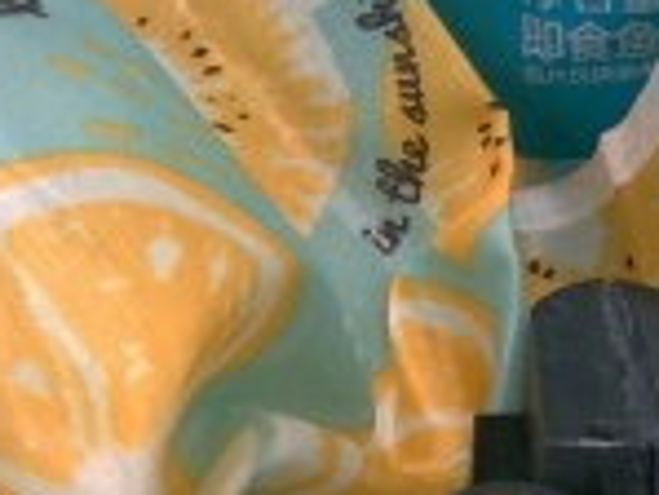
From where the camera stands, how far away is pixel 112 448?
79 mm

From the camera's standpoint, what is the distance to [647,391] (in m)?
0.083

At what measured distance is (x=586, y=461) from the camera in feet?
0.248

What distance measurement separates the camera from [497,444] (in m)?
0.088

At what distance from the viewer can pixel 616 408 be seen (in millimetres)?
80
